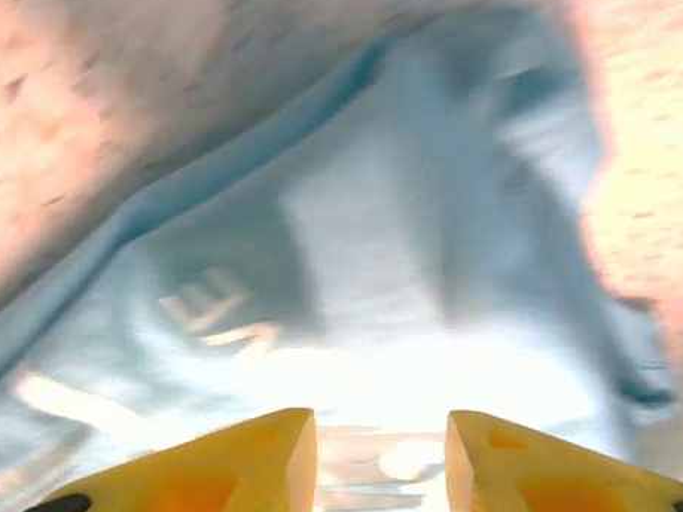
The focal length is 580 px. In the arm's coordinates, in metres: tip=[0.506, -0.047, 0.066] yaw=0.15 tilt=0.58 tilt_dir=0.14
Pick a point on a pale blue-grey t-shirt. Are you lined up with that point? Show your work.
Pale blue-grey t-shirt: pixel (389, 243)
Spot straight below the gripper: (264, 298)
Offset right in the image ≈ 0.031 m
Offset up in the image ≈ 0.005 m
Image right, in the arm's axes = (cos(yaw), sin(yaw)) = (cos(0.15), sin(0.15)) = (0.989, 0.149)
Image up, in the arm's axes = (-sin(yaw), cos(yaw)) = (-0.149, 0.989)
Move = offset right × image right + offset up × image up = 0.031 × (0.989, 0.149) + 0.005 × (-0.149, 0.989) = (0.030, 0.010) m
Target = tip + move = (0.506, -0.047) + (0.030, 0.010) = (0.536, -0.037) m
Length of the move = √(0.030² + 0.010²) = 0.032 m
Lined up (within 0.02 m)? 0.032 ≥ 0.02, so no
